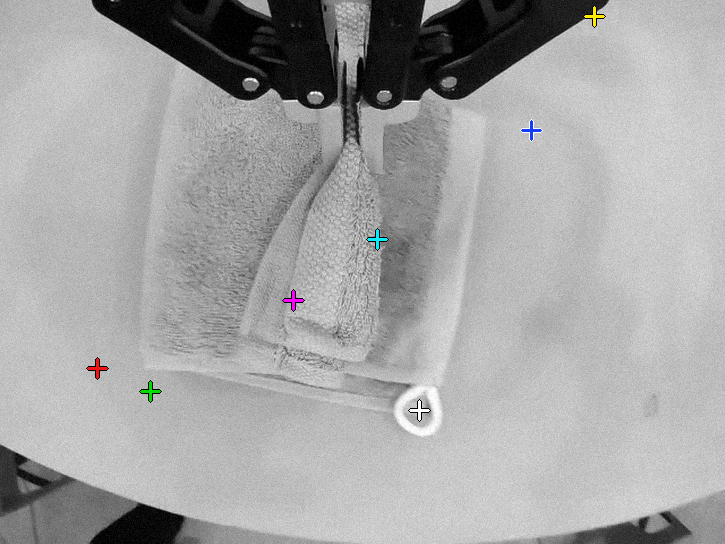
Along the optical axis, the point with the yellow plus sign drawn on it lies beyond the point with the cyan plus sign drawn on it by 12.9 centimetres.
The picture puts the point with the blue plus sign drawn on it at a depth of 24.7 centimetres.
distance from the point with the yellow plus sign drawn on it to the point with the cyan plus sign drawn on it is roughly 31.1 centimetres
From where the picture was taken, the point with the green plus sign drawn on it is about 20.8 centimetres away.
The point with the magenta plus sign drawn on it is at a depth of 13.4 centimetres.
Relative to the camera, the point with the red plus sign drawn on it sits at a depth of 20.5 centimetres.
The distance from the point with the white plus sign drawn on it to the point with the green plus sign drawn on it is 15.7 centimetres.
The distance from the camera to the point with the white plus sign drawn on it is 22.5 centimetres.
